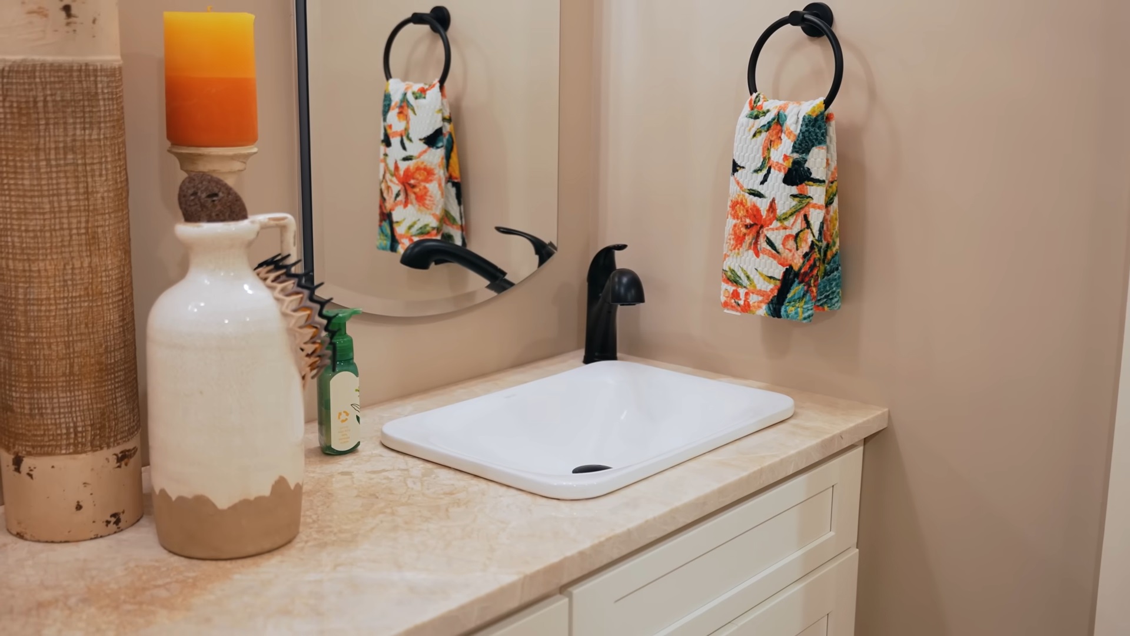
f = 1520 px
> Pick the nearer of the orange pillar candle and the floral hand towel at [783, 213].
The orange pillar candle.
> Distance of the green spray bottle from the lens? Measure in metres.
1.84 m.
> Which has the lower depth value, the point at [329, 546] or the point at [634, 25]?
The point at [329, 546].
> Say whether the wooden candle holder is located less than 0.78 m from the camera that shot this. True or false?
False.
